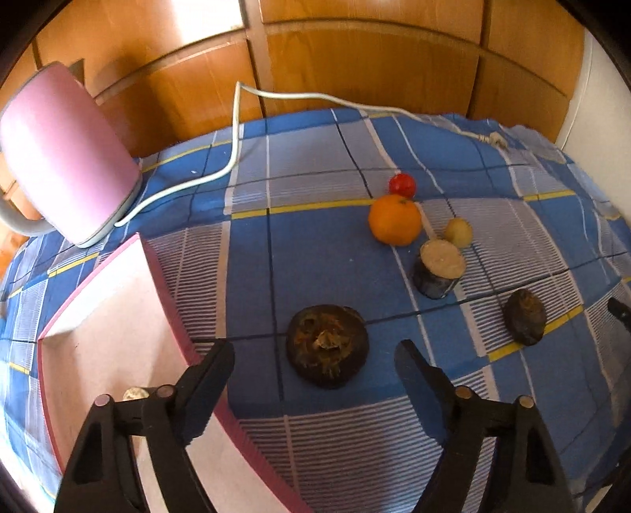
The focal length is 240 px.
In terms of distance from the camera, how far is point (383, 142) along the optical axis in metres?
0.251

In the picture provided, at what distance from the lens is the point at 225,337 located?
14.5cm

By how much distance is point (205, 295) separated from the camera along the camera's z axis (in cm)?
16.2

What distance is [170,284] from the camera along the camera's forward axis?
0.168 metres

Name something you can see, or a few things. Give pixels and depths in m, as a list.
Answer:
- dark wrinkled fruit [327, 344]: 0.117 m
- pink tray [170, 315]: 0.129 m

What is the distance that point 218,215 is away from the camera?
0.201 meters

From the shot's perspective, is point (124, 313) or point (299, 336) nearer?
point (299, 336)

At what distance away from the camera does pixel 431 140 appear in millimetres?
240

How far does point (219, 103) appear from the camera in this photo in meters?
0.279

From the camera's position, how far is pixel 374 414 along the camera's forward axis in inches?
4.64

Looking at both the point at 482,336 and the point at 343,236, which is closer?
the point at 482,336

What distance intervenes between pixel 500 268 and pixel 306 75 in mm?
348

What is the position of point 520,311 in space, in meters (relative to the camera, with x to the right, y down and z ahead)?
(0.145, 0.026, 0.122)

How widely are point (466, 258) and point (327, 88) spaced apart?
310 mm

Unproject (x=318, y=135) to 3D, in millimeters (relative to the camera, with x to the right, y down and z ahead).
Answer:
(5, -173, 264)

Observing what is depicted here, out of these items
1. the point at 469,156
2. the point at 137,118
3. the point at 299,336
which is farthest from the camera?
the point at 137,118

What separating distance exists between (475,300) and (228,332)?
0.579ft

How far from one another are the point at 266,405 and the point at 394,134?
1.010 feet
